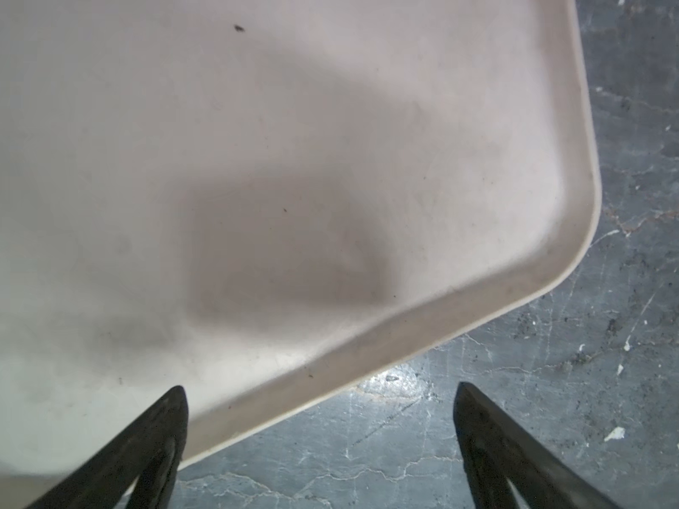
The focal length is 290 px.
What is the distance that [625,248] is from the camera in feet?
0.485

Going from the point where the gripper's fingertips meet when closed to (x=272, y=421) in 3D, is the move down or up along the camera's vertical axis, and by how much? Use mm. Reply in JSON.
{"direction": "down", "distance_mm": 22}

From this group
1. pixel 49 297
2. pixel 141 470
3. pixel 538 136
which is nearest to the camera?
pixel 141 470

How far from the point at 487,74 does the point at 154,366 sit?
0.173 m

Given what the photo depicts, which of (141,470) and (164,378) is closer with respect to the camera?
(141,470)

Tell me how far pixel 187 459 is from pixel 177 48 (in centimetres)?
15.3

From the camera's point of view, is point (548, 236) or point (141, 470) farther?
point (548, 236)

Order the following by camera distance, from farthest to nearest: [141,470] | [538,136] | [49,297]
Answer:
[538,136] > [49,297] > [141,470]

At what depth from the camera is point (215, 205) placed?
10.4cm

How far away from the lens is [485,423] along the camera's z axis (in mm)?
82

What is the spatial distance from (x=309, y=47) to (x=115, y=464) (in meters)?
0.126

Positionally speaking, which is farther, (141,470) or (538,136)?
(538,136)

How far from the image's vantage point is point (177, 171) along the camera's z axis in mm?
99

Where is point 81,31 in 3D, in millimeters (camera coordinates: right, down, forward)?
(-84, -68, 84)

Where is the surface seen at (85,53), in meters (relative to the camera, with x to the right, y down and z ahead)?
(-0.084, -0.062, 0.086)

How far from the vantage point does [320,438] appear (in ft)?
0.445

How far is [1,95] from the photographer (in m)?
0.083

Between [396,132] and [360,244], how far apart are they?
0.044 m

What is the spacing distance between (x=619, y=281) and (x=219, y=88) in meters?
0.202

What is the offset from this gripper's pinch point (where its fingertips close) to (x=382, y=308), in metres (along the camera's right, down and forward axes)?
(0.025, -0.025, 0.031)

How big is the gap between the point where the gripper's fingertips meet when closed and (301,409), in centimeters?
3.8

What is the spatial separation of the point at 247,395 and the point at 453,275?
0.338 feet

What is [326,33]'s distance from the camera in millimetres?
99

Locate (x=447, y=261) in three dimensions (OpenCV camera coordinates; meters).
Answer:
(0.047, 0.002, 0.128)

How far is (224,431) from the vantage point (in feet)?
0.411

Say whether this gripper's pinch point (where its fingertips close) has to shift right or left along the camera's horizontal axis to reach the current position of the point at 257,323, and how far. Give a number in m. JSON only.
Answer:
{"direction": "left", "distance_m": 0.028}

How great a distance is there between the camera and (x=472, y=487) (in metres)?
0.088
